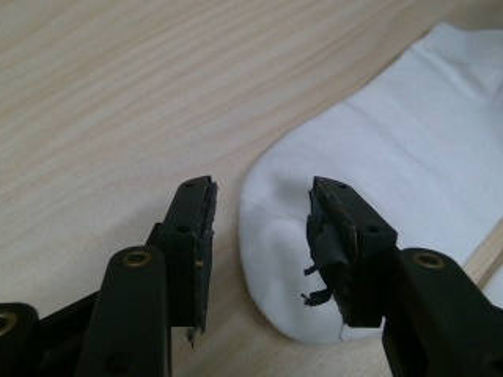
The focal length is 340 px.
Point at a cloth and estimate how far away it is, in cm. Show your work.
Pixel: (444, 140)
Endpoints: (348, 99), (471, 253)
Span in pixels = sqrt((471 - 348)^2 + (253 - 99)^2) = 197 px
Actual span: about 8.1 cm
Depth = focal length * actual span / span in pixels = 340 * 8.1 / 197 = 14.0 cm
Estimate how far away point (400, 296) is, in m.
0.066
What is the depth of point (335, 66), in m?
0.163
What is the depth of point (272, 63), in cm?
15.9
